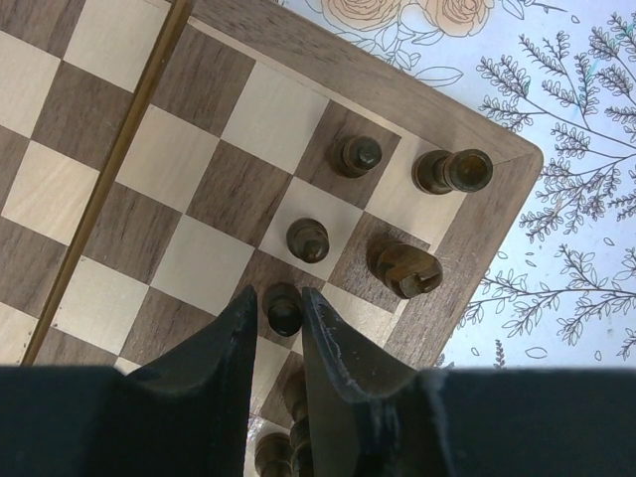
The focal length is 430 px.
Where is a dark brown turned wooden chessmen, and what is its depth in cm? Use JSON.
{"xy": [446, 171], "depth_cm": 13.4}
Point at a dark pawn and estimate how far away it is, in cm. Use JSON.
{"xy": [308, 245], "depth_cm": 13.9}
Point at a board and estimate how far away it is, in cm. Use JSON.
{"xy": [13, 99], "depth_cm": 15.3}
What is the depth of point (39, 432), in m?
0.030
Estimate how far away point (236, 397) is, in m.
0.085
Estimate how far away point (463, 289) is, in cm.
17.0
